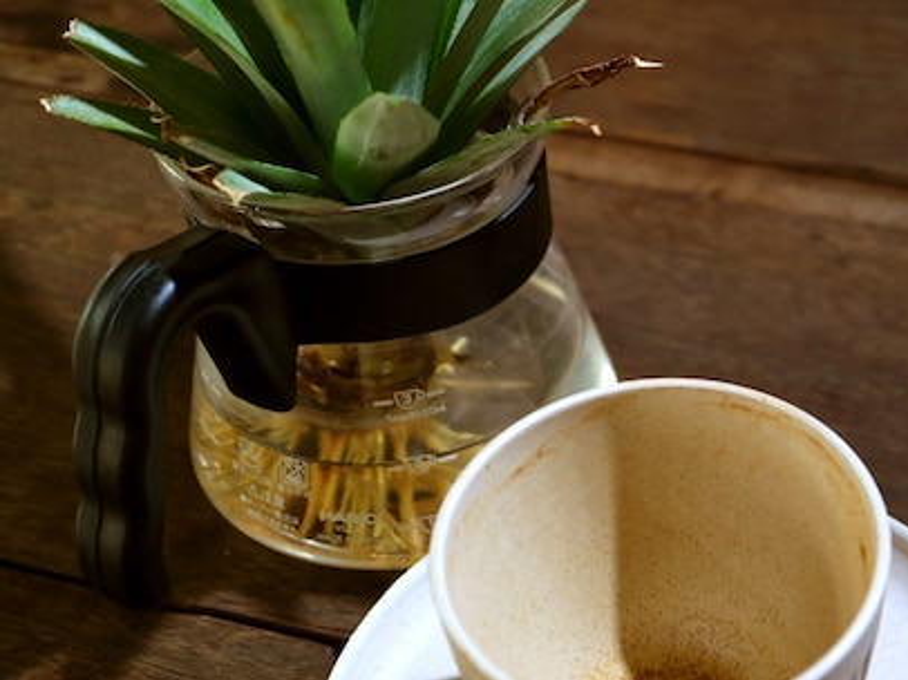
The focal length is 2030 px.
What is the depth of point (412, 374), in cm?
53.9
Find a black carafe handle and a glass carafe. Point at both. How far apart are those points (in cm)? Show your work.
Black carafe handle: at (137, 388), depth ~ 45.8 cm
Glass carafe: at (327, 365), depth ~ 53.5 cm
Offset in the image plane ~ 3.0 cm
Depth offset = 53.5 - 45.8 = 7.7 cm
Total distance = sqrt(offset in the image plane**2 + depth offset**2) = sqrt(3.0**2 + 7.7**2) = 8.3 cm
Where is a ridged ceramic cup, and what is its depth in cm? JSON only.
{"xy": [663, 614], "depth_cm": 49.5}
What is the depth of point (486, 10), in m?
0.48
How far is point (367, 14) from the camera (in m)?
0.49
